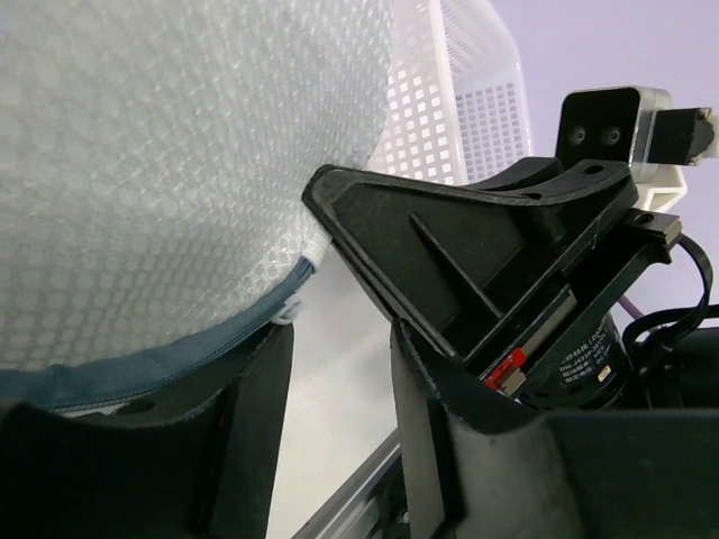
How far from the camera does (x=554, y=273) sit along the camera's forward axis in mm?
155

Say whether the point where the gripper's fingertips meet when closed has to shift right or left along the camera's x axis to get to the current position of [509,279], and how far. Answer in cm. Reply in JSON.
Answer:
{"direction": "right", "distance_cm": 6.0}

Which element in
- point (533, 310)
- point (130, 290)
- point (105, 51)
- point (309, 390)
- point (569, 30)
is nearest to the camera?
point (105, 51)

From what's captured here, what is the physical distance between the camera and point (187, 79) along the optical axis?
74 mm

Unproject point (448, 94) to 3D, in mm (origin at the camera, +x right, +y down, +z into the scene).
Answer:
(68, -133, 329)

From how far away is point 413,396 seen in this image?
0.302 ft

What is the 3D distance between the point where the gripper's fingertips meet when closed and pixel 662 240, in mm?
118

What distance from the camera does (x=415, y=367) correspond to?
0.097 m

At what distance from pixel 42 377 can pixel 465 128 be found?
632 mm

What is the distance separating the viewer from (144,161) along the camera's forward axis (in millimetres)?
74

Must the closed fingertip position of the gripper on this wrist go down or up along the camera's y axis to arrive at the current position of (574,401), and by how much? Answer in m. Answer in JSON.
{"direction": "down", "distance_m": 0.037}

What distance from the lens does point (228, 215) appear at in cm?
9.8

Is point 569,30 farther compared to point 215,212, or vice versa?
point 569,30

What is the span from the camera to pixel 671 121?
183 mm

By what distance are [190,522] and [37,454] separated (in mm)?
39

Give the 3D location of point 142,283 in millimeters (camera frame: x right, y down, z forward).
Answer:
(-43, 2, 88)

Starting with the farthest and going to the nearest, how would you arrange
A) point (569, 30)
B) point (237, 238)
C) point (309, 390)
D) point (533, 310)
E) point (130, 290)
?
point (569, 30) > point (309, 390) > point (533, 310) > point (237, 238) > point (130, 290)

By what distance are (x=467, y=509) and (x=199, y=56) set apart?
3.20 inches

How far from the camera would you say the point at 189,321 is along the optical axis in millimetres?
104

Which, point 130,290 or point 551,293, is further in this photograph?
point 551,293

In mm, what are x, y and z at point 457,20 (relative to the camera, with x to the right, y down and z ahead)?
(103, -260, 450)

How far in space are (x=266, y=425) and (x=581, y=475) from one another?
9.2cm

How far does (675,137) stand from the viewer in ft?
0.605

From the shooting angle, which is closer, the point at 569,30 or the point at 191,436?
the point at 191,436

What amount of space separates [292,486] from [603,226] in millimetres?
248

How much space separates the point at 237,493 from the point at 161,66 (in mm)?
79

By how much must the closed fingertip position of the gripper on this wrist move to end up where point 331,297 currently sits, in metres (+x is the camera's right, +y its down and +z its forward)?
(-0.015, 0.002, 0.203)
